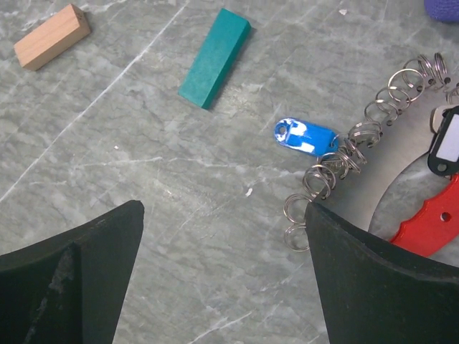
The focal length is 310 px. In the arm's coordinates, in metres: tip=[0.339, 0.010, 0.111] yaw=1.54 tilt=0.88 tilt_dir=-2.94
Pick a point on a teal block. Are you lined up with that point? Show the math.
Teal block: at (227, 35)
Where the gripper would land if lowered vertically: (263, 191)
Error right in the image ≈ -0.026 m
Error up in the image ≈ 0.121 m
Image right, in the arm's axes = (cos(yaw), sin(yaw)) = (cos(1.54), sin(1.54)) = (0.031, 1.000)
Image up, in the arm's axes = (-sin(yaw), cos(yaw)) = (-1.000, 0.031)
Move = error right · image right + error up · image up = -0.026 · (0.031, 1.000) + 0.121 · (-1.000, 0.031) = (-0.122, -0.022) m
New position = tip + move = (0.339, 0.010) + (-0.122, -0.022) = (0.217, -0.012) m
Distance to move = √((-0.122)² + (-0.022)²) = 0.124 m
Lined up (within 0.02 m)? 0.124 ≥ 0.02, so no
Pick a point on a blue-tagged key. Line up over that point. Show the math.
Blue-tagged key: at (301, 135)
Where the gripper would land if lowered vertically: (263, 191)
Error right in the image ≈ 0.031 m
Error up in the image ≈ 0.044 m
Image right, in the arm's axes = (cos(yaw), sin(yaw)) = (cos(1.54), sin(1.54)) = (0.031, 1.000)
Image up, in the arm's axes = (-sin(yaw), cos(yaw)) = (-1.000, 0.031)
Move = error right · image right + error up · image up = 0.031 · (0.031, 1.000) + 0.044 · (-1.000, 0.031) = (-0.043, 0.032) m
New position = tip + move = (0.339, 0.010) + (-0.043, 0.032) = (0.296, 0.042) m
Distance to move = √((-0.043)² + 0.032²) = 0.054 m
Already lined up (within 0.02 m)? 0.054 ≥ 0.02, so no
